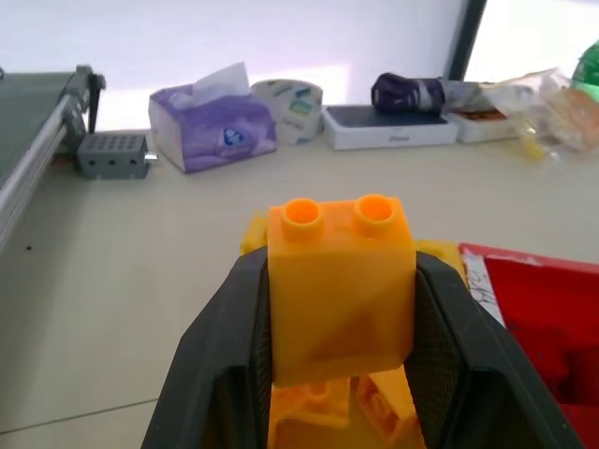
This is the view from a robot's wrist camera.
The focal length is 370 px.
[request] need distance the surface at (464,247) to the block near (338,280)
Give it in meters. No need to be exact. Just the number.
[reply] 0.15
[request] Work out how far the block near (338,280) is from the camera's viewpoint. Give it in meters. No need to be exact. Just the number.
[reply] 0.08
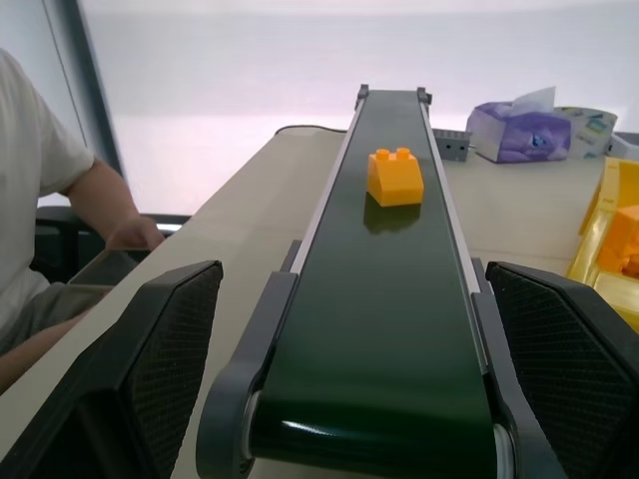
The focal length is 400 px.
[request] need distance the conveyor near (384,298) to the block near (395,178)
Give it in meters. No need to be exact. Just the number.
[reply] 0.11
[request] Work out how far the block near (395,178) is from the camera's viewpoint. Give it in meters. No need to be exact. Just the number.
[reply] 0.27
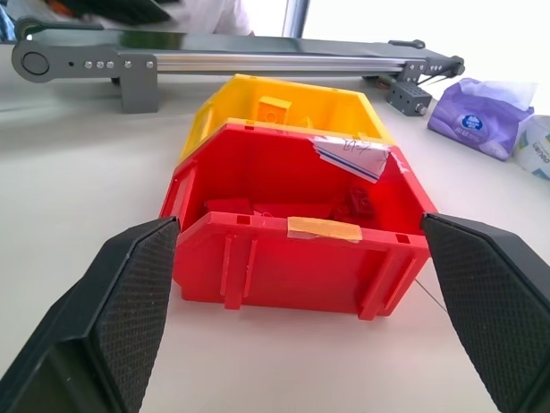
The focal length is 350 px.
[request] need distance the surface at (444,62) to the surface at (29,47)
Give it in meters. No need to be exact. Just the number.
[reply] 0.67
[request] Work out how far the surface at (444,62) is from the camera's viewpoint. Give it in meters. No need to be exact. Just the number.
[reply] 0.68
